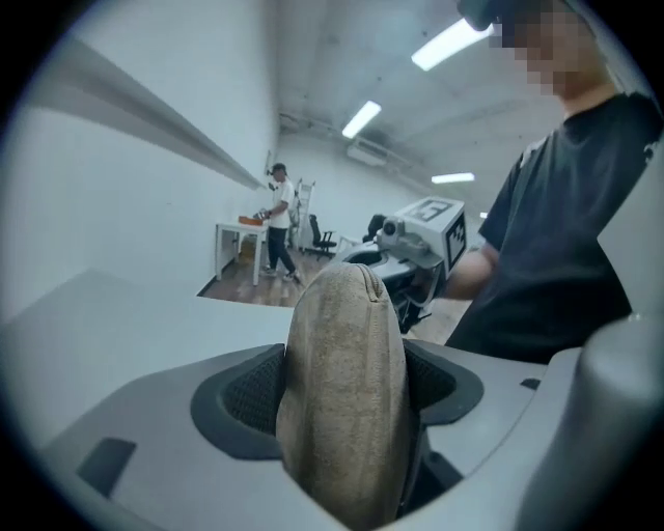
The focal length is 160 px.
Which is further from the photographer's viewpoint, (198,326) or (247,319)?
(247,319)

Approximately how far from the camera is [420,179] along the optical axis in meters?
3.888

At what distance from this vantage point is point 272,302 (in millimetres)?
1766

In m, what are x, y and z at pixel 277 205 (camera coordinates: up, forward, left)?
(0.799, 1.928, 0.786)

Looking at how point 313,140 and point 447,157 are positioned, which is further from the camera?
point 313,140

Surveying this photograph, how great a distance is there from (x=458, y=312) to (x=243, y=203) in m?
4.352

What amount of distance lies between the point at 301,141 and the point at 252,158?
218.1cm

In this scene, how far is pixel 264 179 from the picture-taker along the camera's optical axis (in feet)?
10.088

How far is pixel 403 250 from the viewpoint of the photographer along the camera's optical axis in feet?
0.573

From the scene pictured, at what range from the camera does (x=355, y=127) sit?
2570mm

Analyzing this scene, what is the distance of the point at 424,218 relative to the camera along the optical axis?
0.167 meters

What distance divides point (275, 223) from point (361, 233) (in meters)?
2.743

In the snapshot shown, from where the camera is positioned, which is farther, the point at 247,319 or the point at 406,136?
the point at 406,136

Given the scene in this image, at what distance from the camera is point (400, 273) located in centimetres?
15.0

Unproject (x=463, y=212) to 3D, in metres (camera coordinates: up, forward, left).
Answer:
(0.063, 0.149, -0.148)

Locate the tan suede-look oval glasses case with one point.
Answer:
(343, 353)

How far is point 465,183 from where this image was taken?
2.900 m

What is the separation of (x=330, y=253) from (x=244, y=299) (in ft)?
8.932
